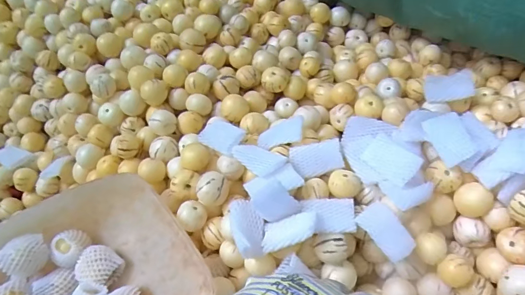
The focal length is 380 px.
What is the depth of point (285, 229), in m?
0.543
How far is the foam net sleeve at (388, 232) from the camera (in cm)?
56.9
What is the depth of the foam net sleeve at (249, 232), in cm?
56.8
